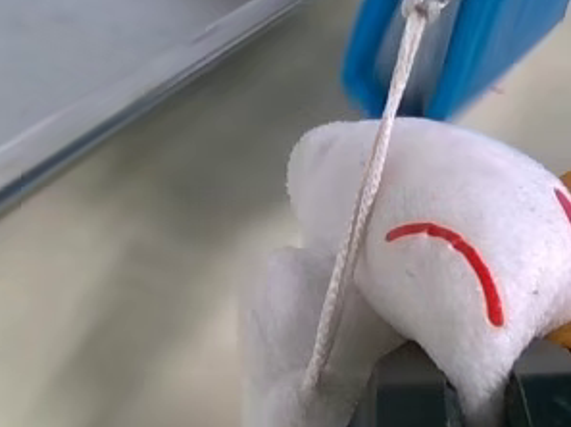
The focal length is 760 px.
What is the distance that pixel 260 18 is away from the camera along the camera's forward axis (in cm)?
24.9

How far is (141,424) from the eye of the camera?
0.499 ft

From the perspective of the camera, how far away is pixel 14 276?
7.05 inches

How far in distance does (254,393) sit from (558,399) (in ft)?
0.151

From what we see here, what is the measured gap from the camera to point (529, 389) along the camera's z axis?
0.225 feet

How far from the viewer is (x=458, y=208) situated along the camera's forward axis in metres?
0.086

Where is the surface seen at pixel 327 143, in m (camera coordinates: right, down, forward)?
(0.006, -0.010, 0.112)

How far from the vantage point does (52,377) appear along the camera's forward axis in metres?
0.159

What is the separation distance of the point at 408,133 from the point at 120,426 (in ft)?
0.288

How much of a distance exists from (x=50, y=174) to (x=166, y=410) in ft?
0.224

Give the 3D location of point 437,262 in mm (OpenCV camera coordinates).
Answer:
(17, 5, 82)

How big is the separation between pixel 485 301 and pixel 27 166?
13.1 cm

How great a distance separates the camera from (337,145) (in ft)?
0.361

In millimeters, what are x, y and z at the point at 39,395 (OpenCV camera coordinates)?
(-48, 36, 155)

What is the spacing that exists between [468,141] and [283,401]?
1.60 inches

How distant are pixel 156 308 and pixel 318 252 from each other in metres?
0.082

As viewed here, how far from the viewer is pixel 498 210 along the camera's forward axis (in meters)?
0.085

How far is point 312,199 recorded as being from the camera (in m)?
0.109
